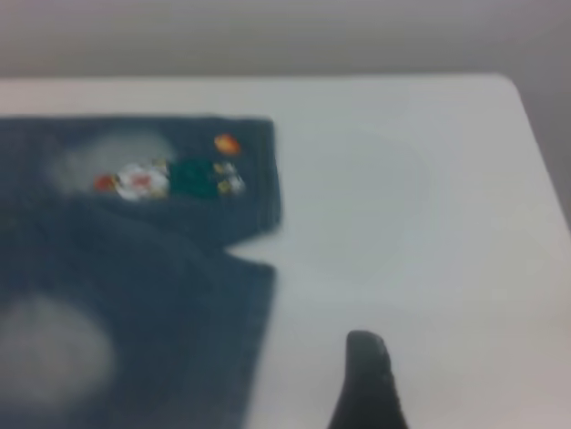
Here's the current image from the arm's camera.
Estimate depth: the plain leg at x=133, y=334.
around 502mm
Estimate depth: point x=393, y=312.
around 516mm
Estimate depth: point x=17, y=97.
around 743mm
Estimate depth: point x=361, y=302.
around 524mm
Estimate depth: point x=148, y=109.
around 718mm
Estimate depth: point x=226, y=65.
around 821mm
